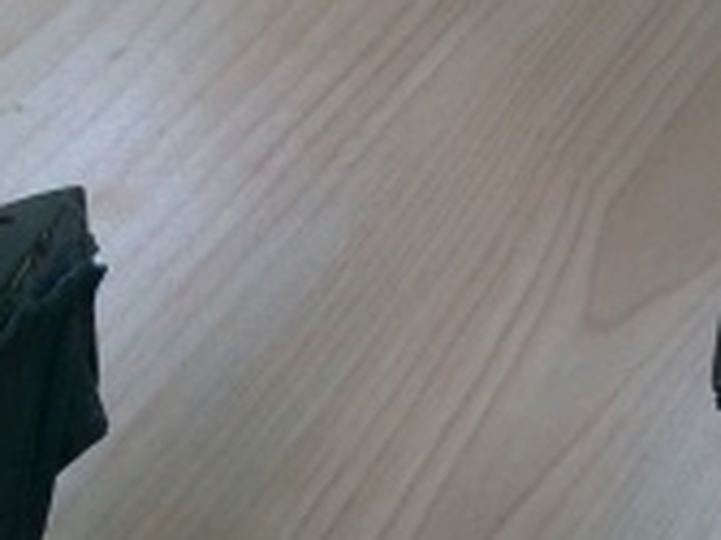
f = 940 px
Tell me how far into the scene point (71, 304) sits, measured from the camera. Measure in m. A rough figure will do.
0.09 m

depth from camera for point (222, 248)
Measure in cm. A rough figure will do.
16 cm

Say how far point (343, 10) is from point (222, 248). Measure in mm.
53 mm

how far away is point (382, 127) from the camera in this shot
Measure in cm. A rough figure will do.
17 cm

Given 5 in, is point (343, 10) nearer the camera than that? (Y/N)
N

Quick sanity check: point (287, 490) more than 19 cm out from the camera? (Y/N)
N

